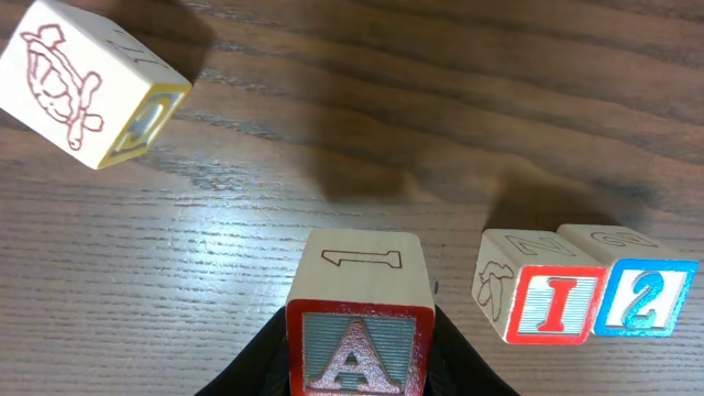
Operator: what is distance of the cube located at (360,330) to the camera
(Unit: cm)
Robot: 7.2 cm
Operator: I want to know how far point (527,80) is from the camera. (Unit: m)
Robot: 0.123 m
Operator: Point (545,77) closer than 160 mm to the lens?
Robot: yes
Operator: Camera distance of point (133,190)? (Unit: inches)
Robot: 4.9 in
